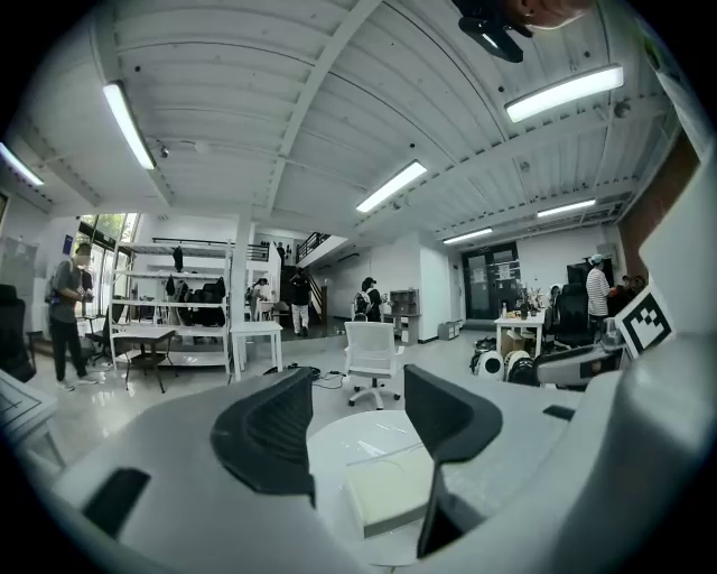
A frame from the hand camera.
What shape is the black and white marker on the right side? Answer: It's square.
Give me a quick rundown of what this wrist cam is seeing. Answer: It's a fisheye view of a large indoor workspace with a metal ceiling, desks, shelving and several people standing around. The gripper's two black jaws are in the foreground, with a pale block-like object between them on a round white surface. An empty office chair sits on the floor further back.
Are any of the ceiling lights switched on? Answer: Yes, the ceiling lights are on.
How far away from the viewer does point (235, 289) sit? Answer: 2.59 m.
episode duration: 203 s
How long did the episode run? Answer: 203 s
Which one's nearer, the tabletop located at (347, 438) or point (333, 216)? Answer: The tabletop located at (347, 438).
